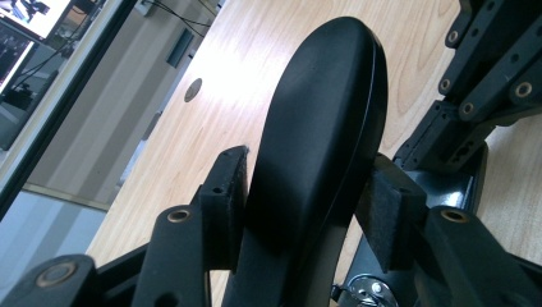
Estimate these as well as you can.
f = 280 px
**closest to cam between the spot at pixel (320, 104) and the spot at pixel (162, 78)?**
The nearer one is the spot at pixel (320, 104).

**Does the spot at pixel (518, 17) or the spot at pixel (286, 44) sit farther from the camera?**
I think the spot at pixel (286, 44).

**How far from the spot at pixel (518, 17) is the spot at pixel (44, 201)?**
Around 1528 millimeters.

